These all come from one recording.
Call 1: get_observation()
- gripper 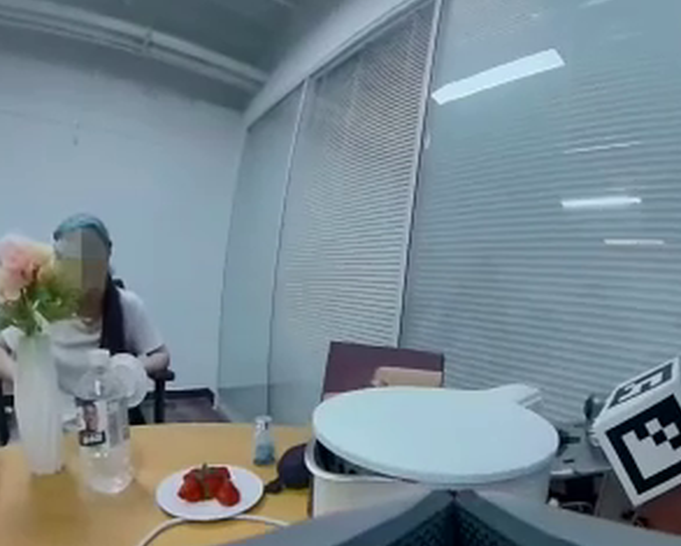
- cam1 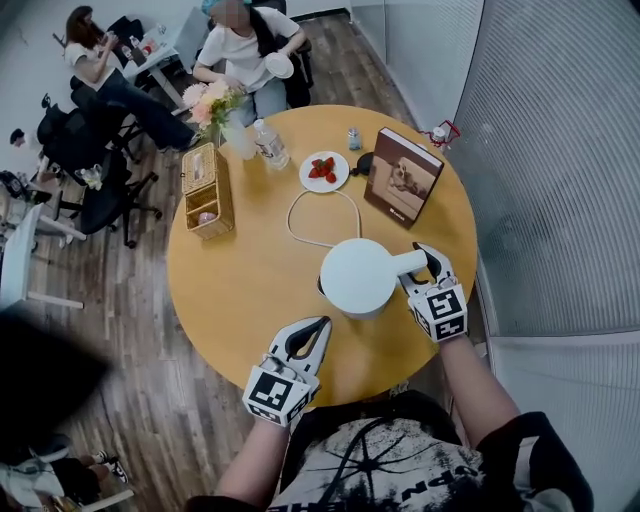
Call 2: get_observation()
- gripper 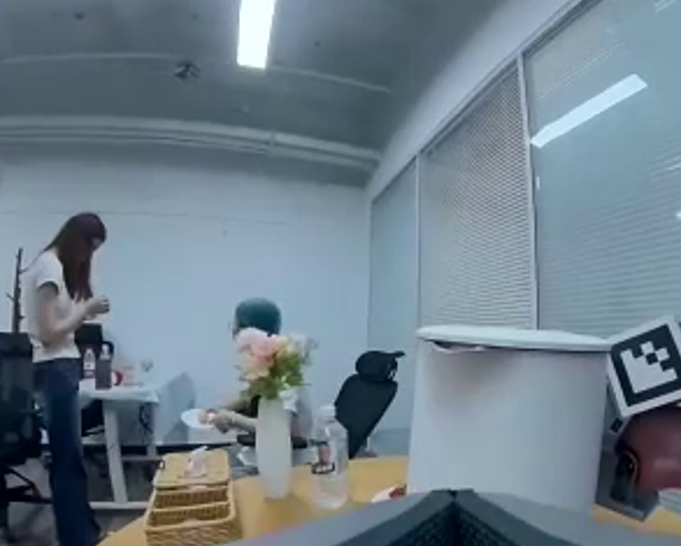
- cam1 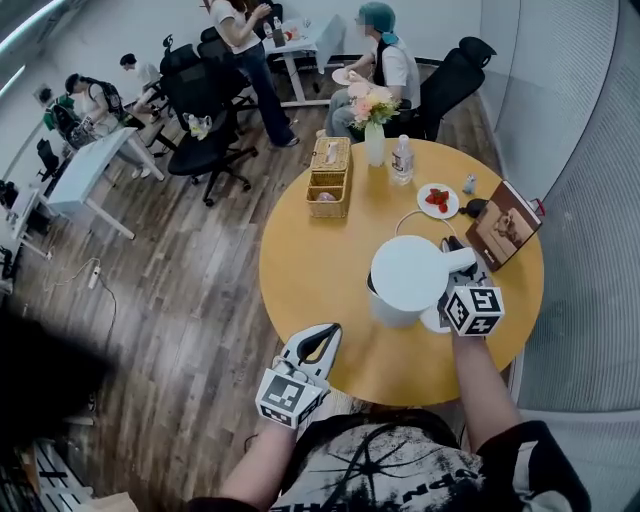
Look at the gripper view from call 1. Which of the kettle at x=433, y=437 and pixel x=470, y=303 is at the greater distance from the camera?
pixel x=470, y=303

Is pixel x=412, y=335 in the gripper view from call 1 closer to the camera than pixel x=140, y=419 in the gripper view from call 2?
yes

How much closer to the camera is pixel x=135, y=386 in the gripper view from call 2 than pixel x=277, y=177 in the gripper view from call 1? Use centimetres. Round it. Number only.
39

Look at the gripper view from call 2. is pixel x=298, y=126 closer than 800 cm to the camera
yes

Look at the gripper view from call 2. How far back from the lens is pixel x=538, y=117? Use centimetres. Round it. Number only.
127

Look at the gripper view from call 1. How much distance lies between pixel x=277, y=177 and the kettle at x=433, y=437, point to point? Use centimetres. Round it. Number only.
234

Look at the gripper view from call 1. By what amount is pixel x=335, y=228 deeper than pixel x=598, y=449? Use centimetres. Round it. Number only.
144

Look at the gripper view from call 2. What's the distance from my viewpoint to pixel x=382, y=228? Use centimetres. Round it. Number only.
316

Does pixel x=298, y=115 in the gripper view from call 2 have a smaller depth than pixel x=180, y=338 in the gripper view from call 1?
no

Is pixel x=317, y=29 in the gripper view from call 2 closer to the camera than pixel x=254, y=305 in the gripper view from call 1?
no

